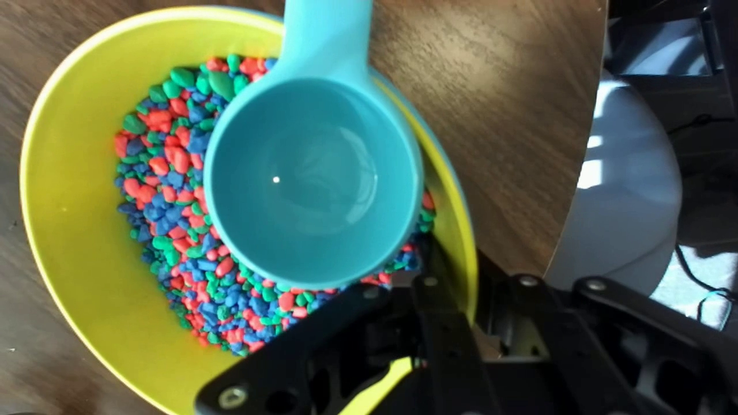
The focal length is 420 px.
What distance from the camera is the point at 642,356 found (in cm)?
10.6

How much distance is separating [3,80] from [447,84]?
21.5 cm

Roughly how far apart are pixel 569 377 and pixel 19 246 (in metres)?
0.267

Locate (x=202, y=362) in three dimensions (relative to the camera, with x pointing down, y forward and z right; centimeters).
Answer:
(7.3, 20.2, -8.1)

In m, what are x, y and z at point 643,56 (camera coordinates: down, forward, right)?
(-0.324, 0.891, 0.573)

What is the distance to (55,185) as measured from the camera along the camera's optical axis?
0.166 metres

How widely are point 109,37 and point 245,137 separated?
5.1cm

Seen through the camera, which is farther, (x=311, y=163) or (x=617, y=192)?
(x=617, y=192)

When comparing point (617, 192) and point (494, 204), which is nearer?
point (494, 204)

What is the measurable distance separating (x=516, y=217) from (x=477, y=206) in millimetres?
26

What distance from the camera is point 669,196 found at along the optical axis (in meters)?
1.051

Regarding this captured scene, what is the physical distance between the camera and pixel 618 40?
3.008 ft

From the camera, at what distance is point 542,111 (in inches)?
9.27

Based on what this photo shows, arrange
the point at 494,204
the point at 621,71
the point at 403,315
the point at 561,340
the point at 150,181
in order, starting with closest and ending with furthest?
the point at 561,340, the point at 403,315, the point at 150,181, the point at 494,204, the point at 621,71

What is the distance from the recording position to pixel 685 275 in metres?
1.525

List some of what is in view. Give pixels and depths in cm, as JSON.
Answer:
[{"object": "loose scoop", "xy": [311, 185], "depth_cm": 15.8}]

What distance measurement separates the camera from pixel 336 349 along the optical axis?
0.100 metres

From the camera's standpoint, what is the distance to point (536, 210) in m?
0.254
